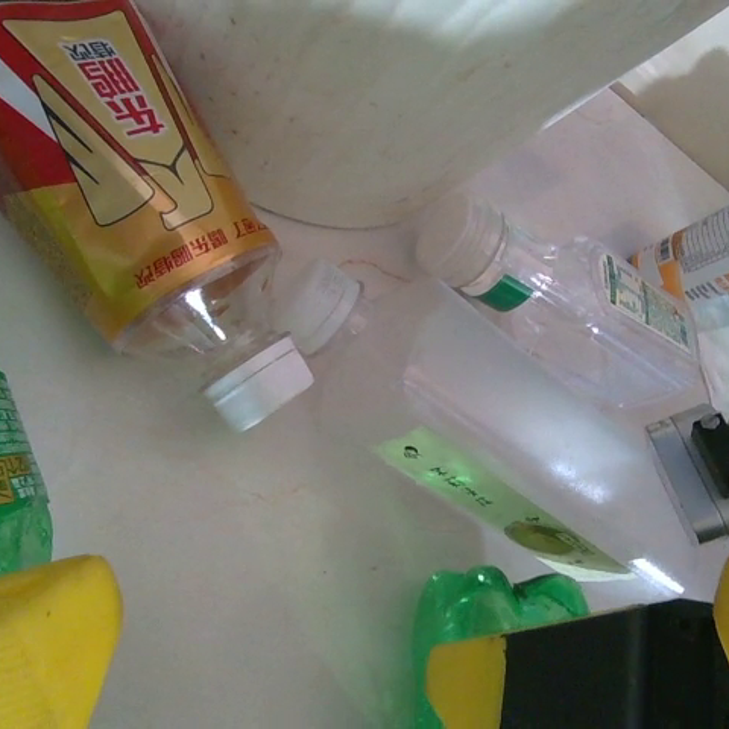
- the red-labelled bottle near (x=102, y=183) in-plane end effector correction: 0.078 meters left, 0.048 meters up.
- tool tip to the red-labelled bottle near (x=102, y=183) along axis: 0.084 meters.
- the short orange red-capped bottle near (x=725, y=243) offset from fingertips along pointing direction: 0.298 meters.
